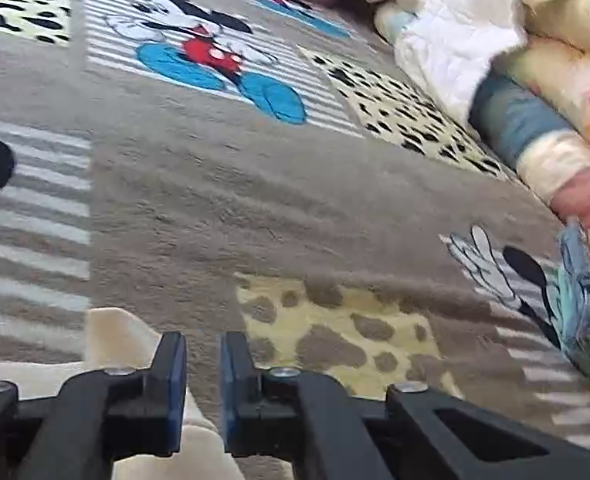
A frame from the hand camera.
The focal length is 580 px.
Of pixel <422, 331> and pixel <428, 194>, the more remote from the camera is pixel <428, 194>.
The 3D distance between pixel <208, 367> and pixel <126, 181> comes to 13.7 centimetres.
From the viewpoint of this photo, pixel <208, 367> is 25.5 centimetres away.
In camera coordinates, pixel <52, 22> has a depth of 48.7 centimetres.
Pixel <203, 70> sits 55.1 centimetres from the camera.
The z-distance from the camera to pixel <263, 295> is 31.7 centimetres.
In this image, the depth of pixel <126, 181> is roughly 33.3 centimetres.
